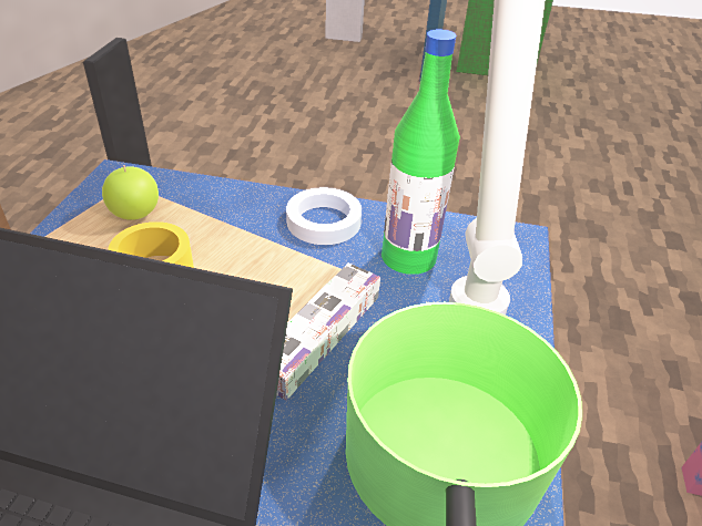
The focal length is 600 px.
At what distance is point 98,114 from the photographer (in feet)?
6.248

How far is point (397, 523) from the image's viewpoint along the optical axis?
1.712ft

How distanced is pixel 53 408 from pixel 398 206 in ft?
1.456

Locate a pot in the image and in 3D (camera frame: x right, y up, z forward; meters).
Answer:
[456,425], at (0.109, -0.169, 0.619)

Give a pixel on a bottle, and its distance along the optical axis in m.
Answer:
(421, 165), 0.699 m

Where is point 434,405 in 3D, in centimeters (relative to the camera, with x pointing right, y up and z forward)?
(8.8, -15.3, 63.7)

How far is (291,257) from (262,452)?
36.1cm

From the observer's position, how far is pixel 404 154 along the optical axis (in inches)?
27.63

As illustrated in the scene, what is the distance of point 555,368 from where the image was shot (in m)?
0.558

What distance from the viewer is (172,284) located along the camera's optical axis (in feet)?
1.635

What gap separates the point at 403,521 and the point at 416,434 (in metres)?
0.109

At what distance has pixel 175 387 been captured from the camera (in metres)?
0.509

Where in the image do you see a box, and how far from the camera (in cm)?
(324, 323), 67.5 cm

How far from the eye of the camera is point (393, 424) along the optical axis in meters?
0.616

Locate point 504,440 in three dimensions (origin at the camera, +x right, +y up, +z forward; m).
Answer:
(0.155, -0.180, 0.609)

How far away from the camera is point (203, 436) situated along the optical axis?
509 mm
